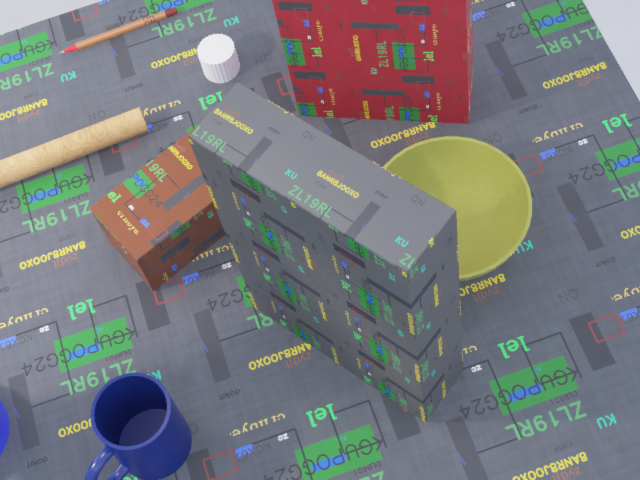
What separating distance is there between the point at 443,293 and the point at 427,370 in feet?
0.316

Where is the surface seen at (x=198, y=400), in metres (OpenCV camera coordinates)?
(-0.105, 0.139, 1.068)

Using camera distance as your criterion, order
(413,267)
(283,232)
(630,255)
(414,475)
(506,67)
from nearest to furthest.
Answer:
(413,267), (283,232), (414,475), (630,255), (506,67)

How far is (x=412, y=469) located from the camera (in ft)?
3.336

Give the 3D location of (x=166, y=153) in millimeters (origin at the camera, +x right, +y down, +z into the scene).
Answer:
(-139, -78, 1117)

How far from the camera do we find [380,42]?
1072 millimetres

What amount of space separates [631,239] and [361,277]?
0.346 metres

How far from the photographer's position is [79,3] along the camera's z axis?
2408 mm

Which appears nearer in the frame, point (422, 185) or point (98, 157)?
point (422, 185)

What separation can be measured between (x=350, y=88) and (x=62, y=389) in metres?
0.377

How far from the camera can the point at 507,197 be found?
1100 mm

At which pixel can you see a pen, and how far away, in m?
(122, 30), 1.262 m

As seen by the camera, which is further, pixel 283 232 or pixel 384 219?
pixel 283 232

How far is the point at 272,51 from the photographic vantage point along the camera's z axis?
1.235 metres

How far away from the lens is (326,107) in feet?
3.853

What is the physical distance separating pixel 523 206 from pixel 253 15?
36.6 cm

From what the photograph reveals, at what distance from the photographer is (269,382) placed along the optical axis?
3.504 ft

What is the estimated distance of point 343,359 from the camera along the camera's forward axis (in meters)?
1.046
